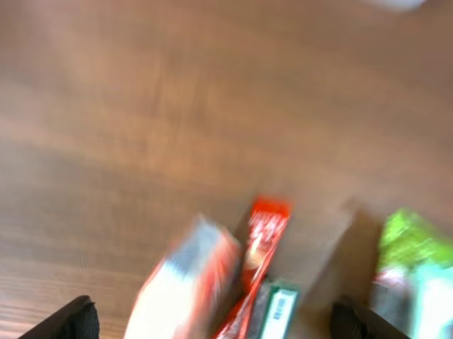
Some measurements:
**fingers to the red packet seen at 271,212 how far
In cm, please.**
21.1 centimeters.

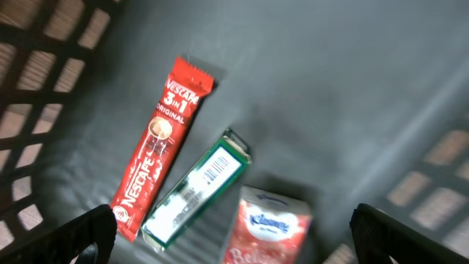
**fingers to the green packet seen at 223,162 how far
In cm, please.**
6.9 centimeters.

